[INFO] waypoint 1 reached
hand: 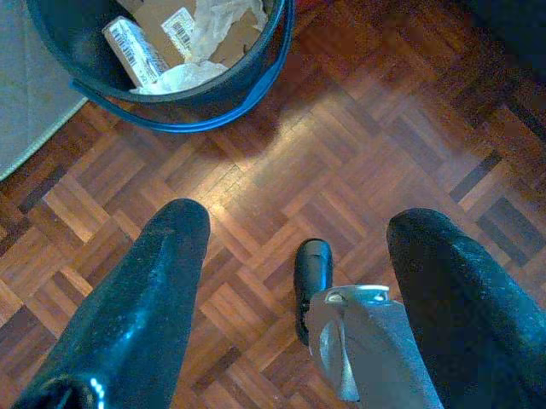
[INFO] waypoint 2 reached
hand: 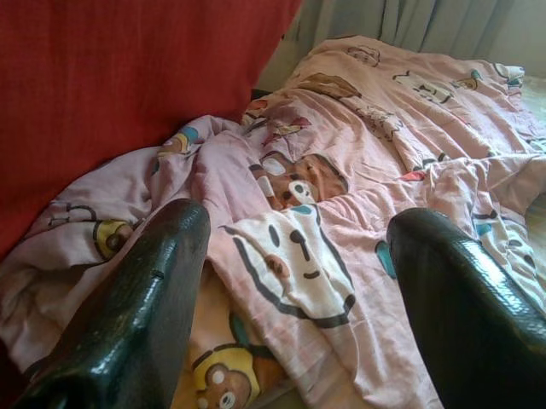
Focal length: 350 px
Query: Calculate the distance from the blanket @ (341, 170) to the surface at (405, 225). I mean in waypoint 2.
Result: They're about 0.541 m apart.
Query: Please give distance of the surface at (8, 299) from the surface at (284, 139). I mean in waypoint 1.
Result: Around 0.612 m.
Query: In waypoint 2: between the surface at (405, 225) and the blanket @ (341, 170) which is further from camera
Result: The blanket @ (341, 170), by depth.
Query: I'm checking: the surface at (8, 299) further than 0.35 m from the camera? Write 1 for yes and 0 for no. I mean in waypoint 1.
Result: 1
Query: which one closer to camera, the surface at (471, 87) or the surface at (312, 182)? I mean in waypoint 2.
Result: Going with the surface at (312, 182).
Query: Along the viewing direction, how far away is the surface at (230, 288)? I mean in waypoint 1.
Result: Its depth is about 0.649 m.
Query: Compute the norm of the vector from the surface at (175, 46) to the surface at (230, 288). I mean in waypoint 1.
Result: That's roughly 0.421 m.
